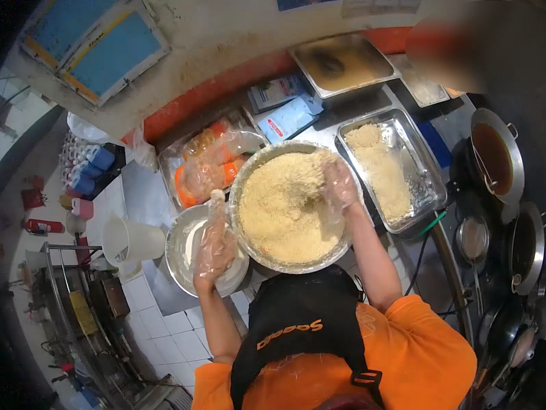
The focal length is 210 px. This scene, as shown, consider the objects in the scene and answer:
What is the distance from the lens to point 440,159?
2.648ft

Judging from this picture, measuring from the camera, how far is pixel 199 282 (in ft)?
1.171

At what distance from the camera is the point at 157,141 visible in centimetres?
76.5

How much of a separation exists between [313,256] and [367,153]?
1.226 ft

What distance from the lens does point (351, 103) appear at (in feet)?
2.151

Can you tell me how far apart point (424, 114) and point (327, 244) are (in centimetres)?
97.1

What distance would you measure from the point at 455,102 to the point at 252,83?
3.755ft

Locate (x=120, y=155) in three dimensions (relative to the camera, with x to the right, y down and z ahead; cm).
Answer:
(-168.3, -51.4, 179.9)

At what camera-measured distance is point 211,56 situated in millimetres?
520

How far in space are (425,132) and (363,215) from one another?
34.61 inches

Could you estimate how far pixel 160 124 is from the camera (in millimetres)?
684

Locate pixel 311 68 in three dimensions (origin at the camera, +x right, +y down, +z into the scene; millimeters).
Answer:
(130, -506, 651)

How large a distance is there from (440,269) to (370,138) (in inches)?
55.46

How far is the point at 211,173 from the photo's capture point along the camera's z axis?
649 millimetres

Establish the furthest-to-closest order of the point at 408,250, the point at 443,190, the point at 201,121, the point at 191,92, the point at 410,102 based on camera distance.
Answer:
1. the point at 408,250
2. the point at 410,102
3. the point at 201,121
4. the point at 191,92
5. the point at 443,190

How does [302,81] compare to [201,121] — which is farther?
[201,121]

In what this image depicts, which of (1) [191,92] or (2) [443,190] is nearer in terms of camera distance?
(2) [443,190]

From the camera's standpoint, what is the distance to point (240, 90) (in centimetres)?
71.1

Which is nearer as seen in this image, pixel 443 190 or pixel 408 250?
pixel 443 190

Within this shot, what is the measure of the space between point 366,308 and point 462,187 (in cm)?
83.2

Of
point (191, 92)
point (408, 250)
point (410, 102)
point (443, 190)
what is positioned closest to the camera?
point (443, 190)

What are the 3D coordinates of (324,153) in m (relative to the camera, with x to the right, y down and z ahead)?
(0.113, -0.116, 0.451)

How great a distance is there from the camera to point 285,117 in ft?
2.173
